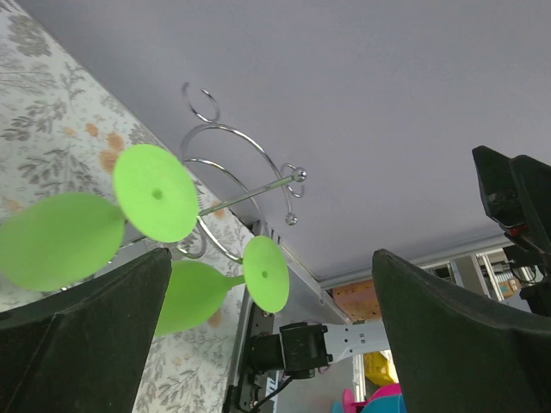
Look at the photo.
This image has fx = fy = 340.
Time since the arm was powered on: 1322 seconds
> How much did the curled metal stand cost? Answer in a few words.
Can't tell from the photo.
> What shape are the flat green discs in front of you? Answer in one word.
Round
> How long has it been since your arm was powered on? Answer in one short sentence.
It has been 1322 seconds since my arm was powered on.
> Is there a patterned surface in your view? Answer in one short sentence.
Yes, there is a surface with a leafy pattern.
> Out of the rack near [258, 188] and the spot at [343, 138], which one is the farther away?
spot at [343, 138]
